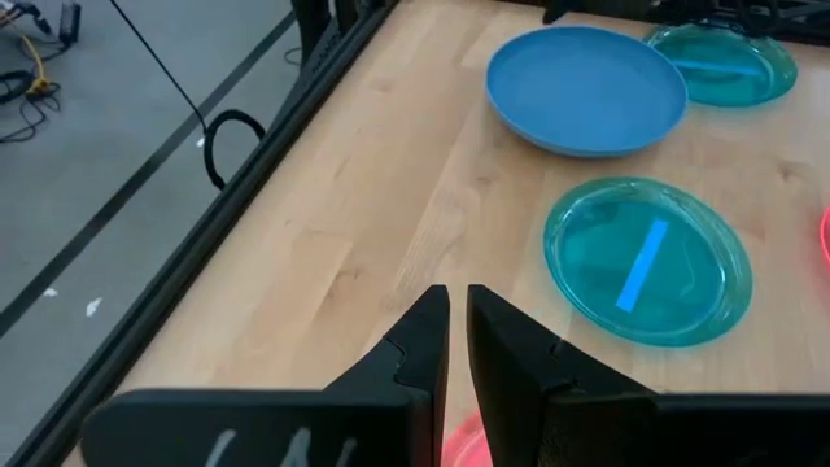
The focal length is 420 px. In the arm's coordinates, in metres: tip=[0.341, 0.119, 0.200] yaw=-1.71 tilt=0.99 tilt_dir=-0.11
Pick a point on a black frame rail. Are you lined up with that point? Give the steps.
Black frame rail: pixel (49, 441)
Where the gripper would land if lowered vertically: (448, 455)
Gap right in the picture ≈ -0.265 m
Gap up in the picture ≈ 0.007 m
Picture right, in the arm's axes = (cos(yaw), sin(yaw)) = (cos(-1.71), sin(-1.71)) = (-0.139, -0.990)
Picture up, in the arm's axes = (-sin(yaw), cos(yaw)) = (0.990, -0.139)
Move = gap right × picture right + gap up × picture up = -0.265 × (-0.139, -0.990) + 0.007 × (0.990, -0.139) = (0.044, 0.261) m
New position = tip + move = (0.341, 0.119) + (0.044, 0.261) = (0.385, 0.380) m
Distance to move = √(0.044² + 0.261²) = 0.265 m
Lined up (within 0.02 m)? 0.265 ≥ 0.02, so no
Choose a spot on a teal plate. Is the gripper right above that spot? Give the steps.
Teal plate: pixel (643, 252)
Where the gripper would land if lowered vertically: (448, 455)
Gap right in the picture ≈ 0.168 m
Gap up in the picture ≈ 0.149 m
Picture right, in the arm's axes = (cos(yaw), sin(yaw)) = (cos(-1.71), sin(-1.71)) = (-0.139, -0.990)
Picture up, in the arm's axes = (-sin(yaw), cos(yaw)) = (0.990, -0.139)
Move = gap right × picture right + gap up × picture up = 0.168 × (-0.139, -0.990) + 0.149 × (0.990, -0.139) = (0.124, -0.187) m
New position = tip + move = (0.341, 0.119) + (0.124, -0.187) = (0.465, -0.068) m
Distance to move = √(0.124² + (-0.187)²) = 0.224 m
Lined up (within 0.02 m)? 0.224 ≥ 0.02, so no
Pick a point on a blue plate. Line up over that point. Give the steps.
Blue plate: pixel (586, 90)
Where the gripper would land if lowered vertically: (448, 455)
Gap right in the picture ≈ 0.165 m
Gap up in the picture ≈ 0.351 m
Picture right, in the arm's axes = (cos(yaw), sin(yaw)) = (cos(-1.71), sin(-1.71)) = (-0.139, -0.990)
Picture up, in the arm's axes = (-sin(yaw), cos(yaw)) = (0.990, -0.139)
Move = gap right × picture right + gap up × picture up = 0.165 × (-0.139, -0.990) + 0.351 × (0.990, -0.139) = (0.325, -0.212) m
New position = tip + move = (0.341, 0.119) + (0.325, -0.212) = (0.666, -0.093) m
Distance to move = √(0.325² + (-0.212)²) = 0.388 m
Lined up to begin with (within 0.02 m)? 0.388 ≥ 0.02, so no
